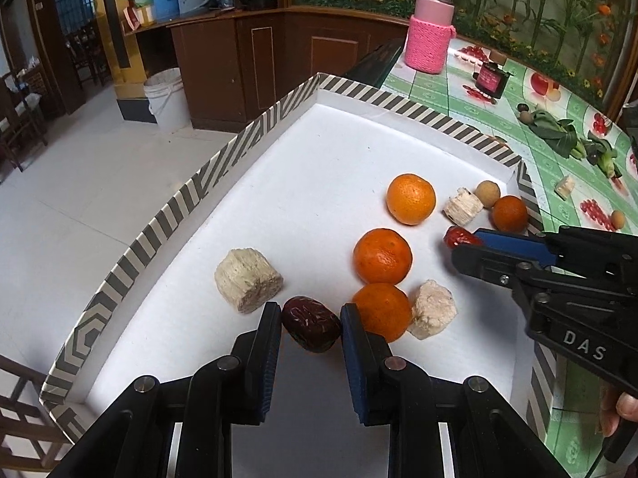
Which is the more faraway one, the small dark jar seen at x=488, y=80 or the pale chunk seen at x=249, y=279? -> small dark jar
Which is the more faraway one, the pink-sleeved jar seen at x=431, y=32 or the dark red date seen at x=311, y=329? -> pink-sleeved jar
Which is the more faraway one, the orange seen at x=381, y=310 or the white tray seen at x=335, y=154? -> white tray
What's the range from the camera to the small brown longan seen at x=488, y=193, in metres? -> 0.192
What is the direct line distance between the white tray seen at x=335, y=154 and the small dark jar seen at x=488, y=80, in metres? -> 0.409
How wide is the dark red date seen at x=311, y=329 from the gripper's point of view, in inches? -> 1.1
